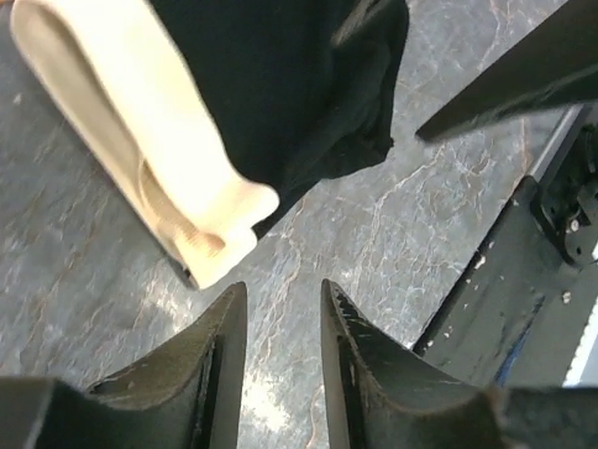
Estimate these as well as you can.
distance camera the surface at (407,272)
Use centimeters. 28.4 cm
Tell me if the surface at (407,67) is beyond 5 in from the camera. Yep
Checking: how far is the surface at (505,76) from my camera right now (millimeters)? 178 mm
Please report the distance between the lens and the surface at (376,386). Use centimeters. 7.3 cm
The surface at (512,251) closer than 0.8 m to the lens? Yep
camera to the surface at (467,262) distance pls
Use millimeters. 314 mm
